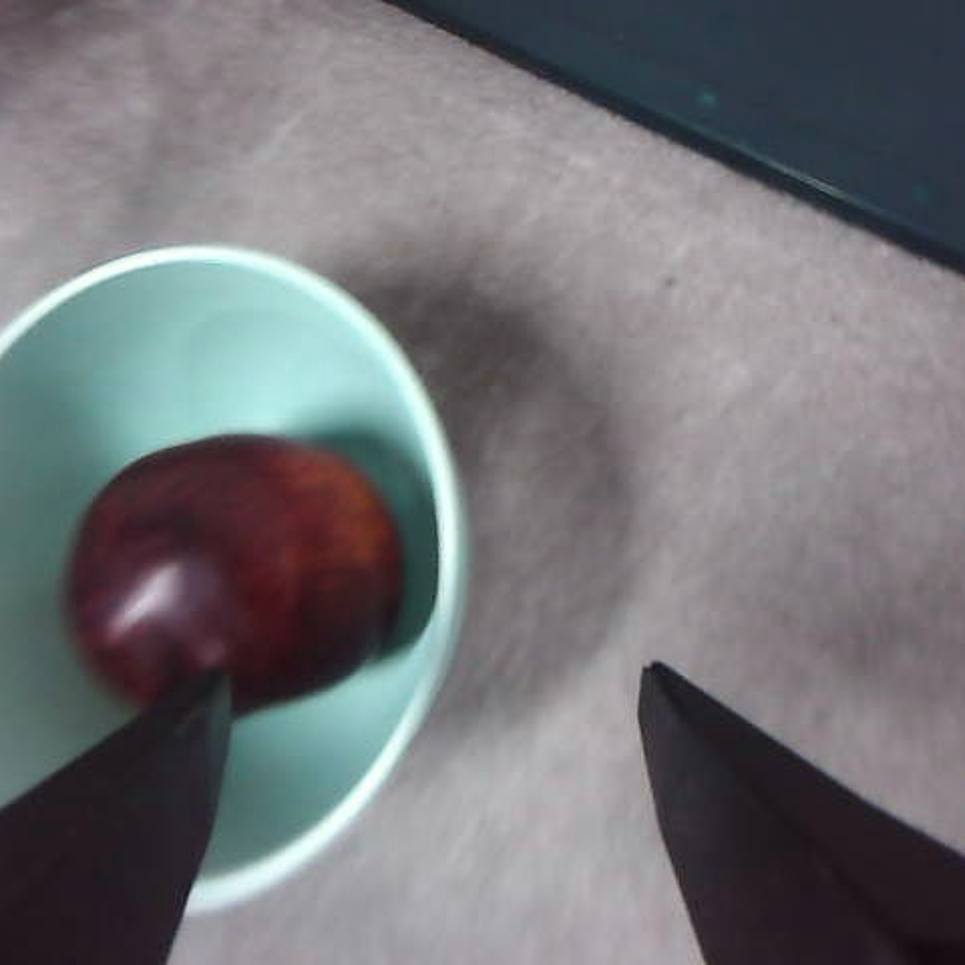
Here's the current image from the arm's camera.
**Work out how far the gripper fingertips are from the bowl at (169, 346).
A) 0.197 metres
B) 0.111 metres**
B) 0.111 metres

